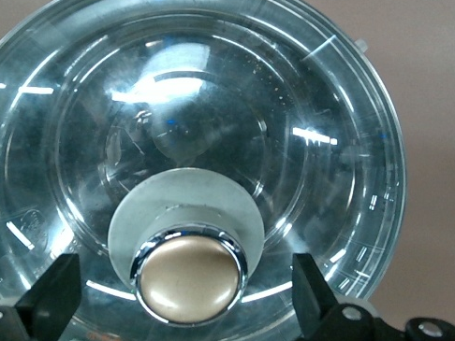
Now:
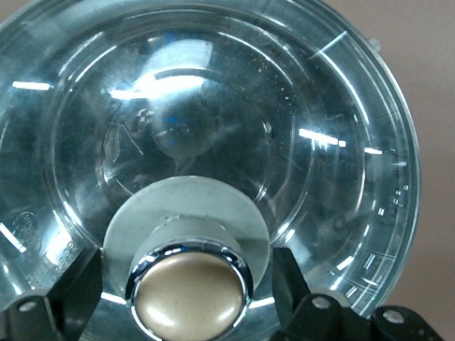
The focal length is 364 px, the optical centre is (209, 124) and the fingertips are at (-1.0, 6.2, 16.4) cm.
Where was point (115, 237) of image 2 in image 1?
[119, 227]
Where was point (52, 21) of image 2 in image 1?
[56, 28]
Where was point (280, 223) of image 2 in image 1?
[277, 218]
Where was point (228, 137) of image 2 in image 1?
[226, 137]
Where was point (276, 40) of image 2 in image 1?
[269, 43]
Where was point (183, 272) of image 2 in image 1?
[183, 254]
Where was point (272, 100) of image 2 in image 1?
[267, 100]
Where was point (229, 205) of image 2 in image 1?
[226, 194]
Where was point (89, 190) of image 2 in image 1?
[92, 189]
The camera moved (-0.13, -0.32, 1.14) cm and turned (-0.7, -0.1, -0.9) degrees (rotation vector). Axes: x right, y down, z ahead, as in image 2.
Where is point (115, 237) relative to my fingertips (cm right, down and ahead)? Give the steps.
In image 1: (119, 227)
Lens distortion: small
Corrected for the turn = (119, 227) rotated by (0.7, 0.1, 0.9) degrees = (118, 221)
Shift in y = 221 − 237 = -16 px
Pixels from centre = 221 − 124 = 97 px
Depth = (focal length × move down − pixels from centre × move ahead) / shift = (364 × (-0.32) − 97 × 1.14) / (-16) = (-116.48 − 110.58) / (-16) = -227.06 / (-16) = 14.2 cm
Right of the camera = (x − centre x) × depth / focal length = (115 − 209) × 14.2 / 364 = -3.7 cm
Down from the camera = (y − centre y) × depth / focal length = (237 − 124) × 14.2 / 364 = 4.4 cm
From the fingertips = (right, down, depth) − fingertips = (-3.7, 4.4, 14.2) − (-1.0, 6.2, 16.4) = (-2.7, -1.8, -2.2) cm
Between the fingers? no
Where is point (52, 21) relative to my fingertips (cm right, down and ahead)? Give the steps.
In image 1: (56, 28)
Lens distortion: small
Corrected for the turn = (56, 28) rotated by (0.7, 0.1, 0.9) degrees = (58, 21)
Shift in x = 58 − 52 = 6 px, too small to triangulate
Depth ≈ 15.9 cm
Right of the camera = (x − centre x) × depth / focal length = (52 − 209) × 15.9 / 364 = -6.9 cm
Down from the camera = (y − centre y) × depth / focal length = (21 − 124) × 15.9 / 364 = -4.5 cm
From the fingertips = (right, down, depth) − fingertips = (-6.9, -4.5, 15.9) − (-1.0, 6.2, 16.4) = (-5.9, -10.7, -0.5) cm
Between the fingers? no
